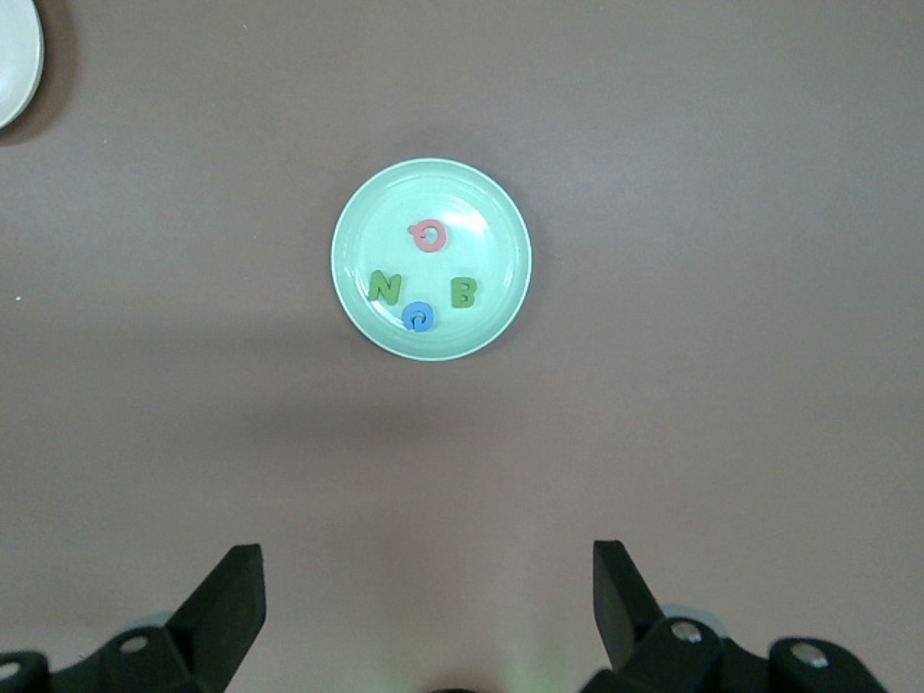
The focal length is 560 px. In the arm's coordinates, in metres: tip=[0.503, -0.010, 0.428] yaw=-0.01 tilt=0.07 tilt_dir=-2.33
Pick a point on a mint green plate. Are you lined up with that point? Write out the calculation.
Mint green plate: pixel (430, 256)
Where the gripper would land: (471, 338)
Gap right in the picture: about -0.041 m
Gap up in the picture: about 0.084 m
Picture right, in the arm's axes = (cos(yaw), sin(yaw)) = (cos(-0.01), sin(-0.01)) = (1.000, -0.010)
Picture up, in the arm's axes = (-sin(yaw), cos(yaw)) = (0.010, 1.000)
Move = gap right * picture right + gap up * picture up = -0.041 * (1.000, -0.010) + 0.084 * (0.010, 1.000) = (-0.040, 0.084) m
New position = tip + move = (0.503, -0.010) + (-0.040, 0.084) = (0.463, 0.074) m
Length of the move = sqrt((-0.040)^2 + 0.084^2) = 0.093 m
Lined up (within 0.02 m)? 0.093 >= 0.02, so no
